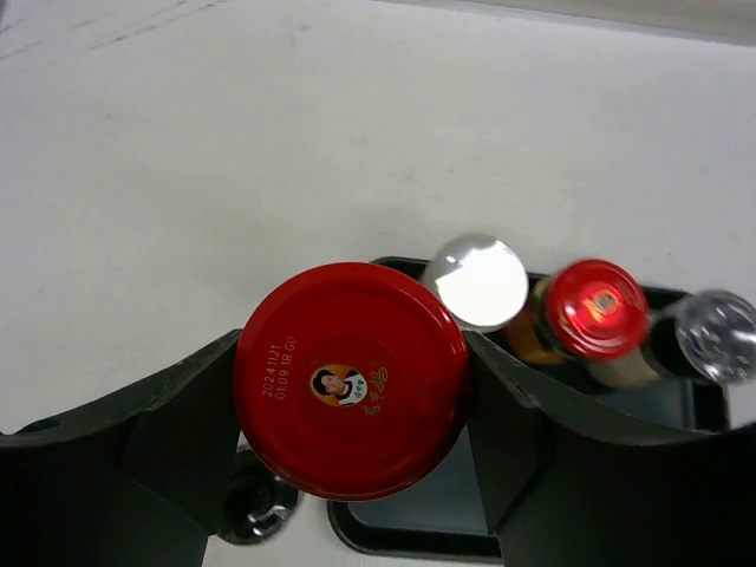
| grip width for the red-lidded jar at (x=352, y=386) (inches) | 2.5 |
| the red-lidded jar at (x=352, y=386) distance from viewpoint (inches) | 4.9 |
| camera-to-black tray at (x=434, y=520) distance (inches) | 14.9 |
